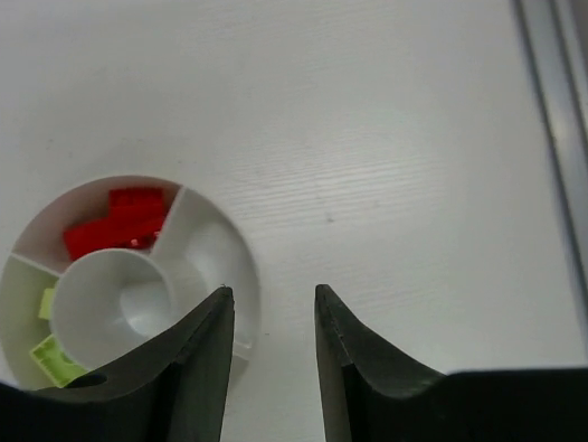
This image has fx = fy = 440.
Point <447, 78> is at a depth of 14.1 in.
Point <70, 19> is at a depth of 13.8 in.
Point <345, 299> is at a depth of 13.2 in.
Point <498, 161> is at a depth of 13.9 in.
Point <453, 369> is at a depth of 13.1 in.
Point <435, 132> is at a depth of 13.9 in.
